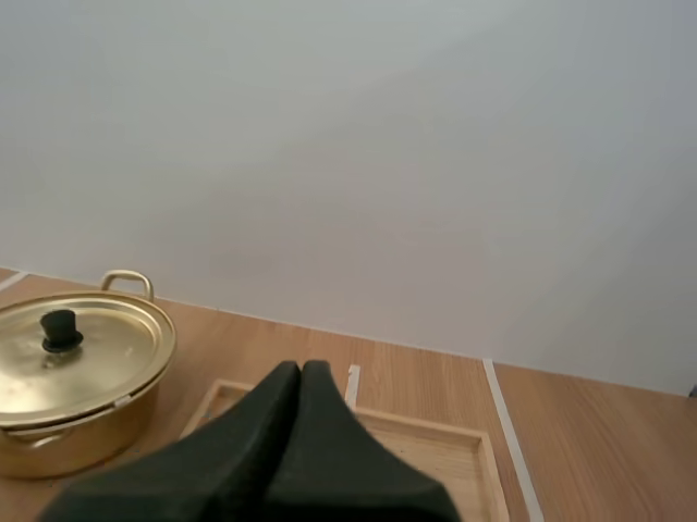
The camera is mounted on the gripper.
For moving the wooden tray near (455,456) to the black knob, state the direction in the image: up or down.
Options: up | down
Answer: up
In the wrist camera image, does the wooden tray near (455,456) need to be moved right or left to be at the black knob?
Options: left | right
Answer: left
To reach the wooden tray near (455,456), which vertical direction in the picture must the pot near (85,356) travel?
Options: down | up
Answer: down
